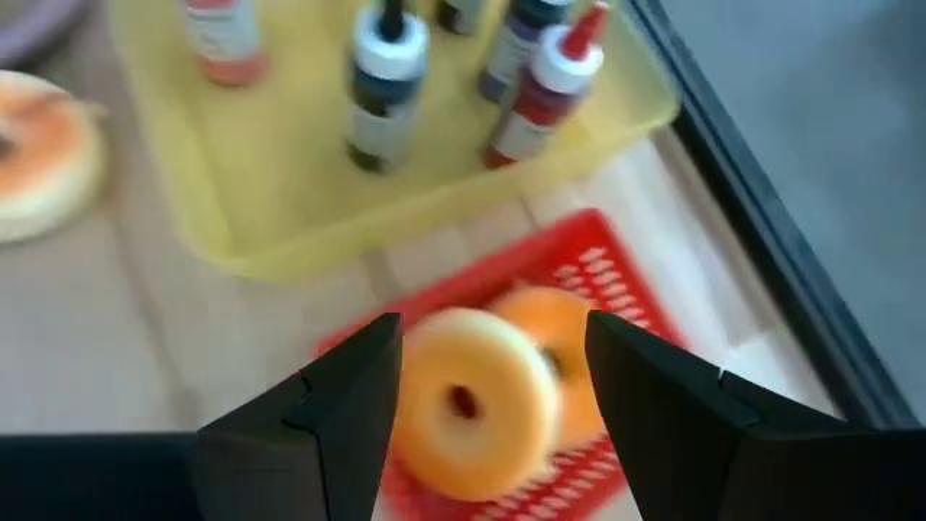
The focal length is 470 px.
Is the red basket @ (608, 268) to the left or right of the gripper in the image?
=> right
Suppose the gripper extends 20 cm forward. Do the fingertips end up short of the point level with the red basket @ (608, 268)? Return a boolean.
=> False
If the yellow tray @ (290, 188) stays put, which way does the red basket @ (608, 268) go to reach it, right or left?
=> left
